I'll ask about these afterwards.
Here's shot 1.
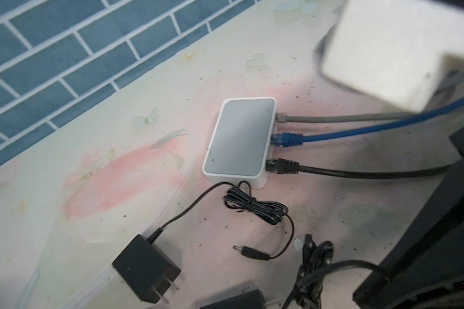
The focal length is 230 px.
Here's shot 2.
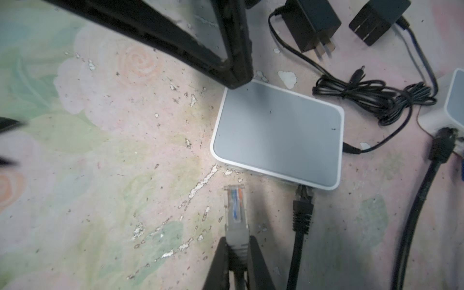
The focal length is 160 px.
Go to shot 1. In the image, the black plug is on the left.
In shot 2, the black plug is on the right.
